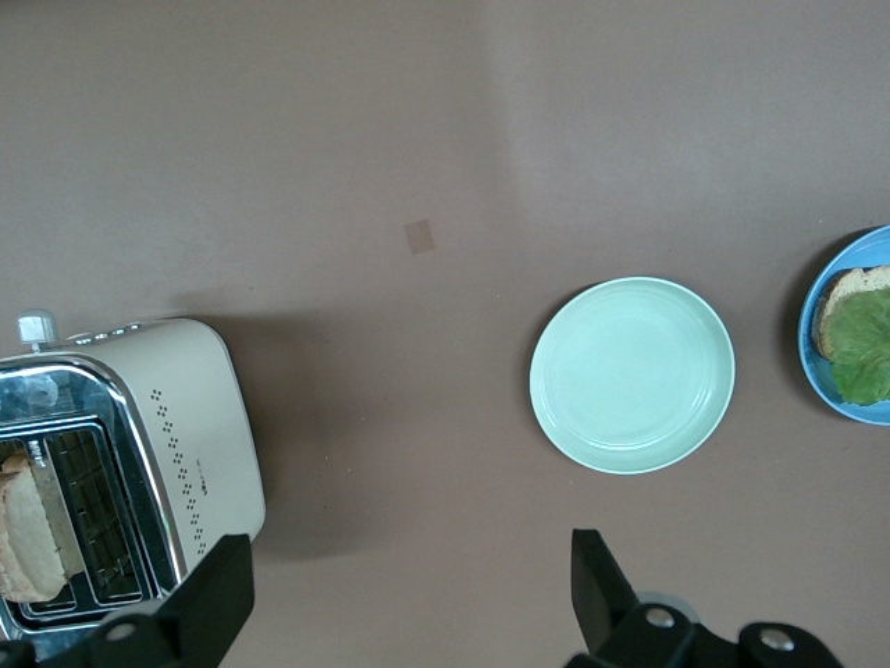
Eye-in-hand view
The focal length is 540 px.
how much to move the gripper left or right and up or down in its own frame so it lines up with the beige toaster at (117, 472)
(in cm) The alignment correction needed for the beige toaster at (117, 472) in the end effector's frame is 22.9 centimetres left and 5.2 centimetres down.
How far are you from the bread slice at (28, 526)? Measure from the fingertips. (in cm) From the fingertips, the distance to the bread slice at (28, 526) comes to 35.6 centimetres.
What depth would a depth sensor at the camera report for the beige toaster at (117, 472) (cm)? The z-distance from the camera to the beige toaster at (117, 472) is 38.5 centimetres.
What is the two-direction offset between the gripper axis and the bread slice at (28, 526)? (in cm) Aligning the claw with the bread slice at (28, 526) in the tool frame takes 28.3 centimetres left and 8.5 centimetres down.
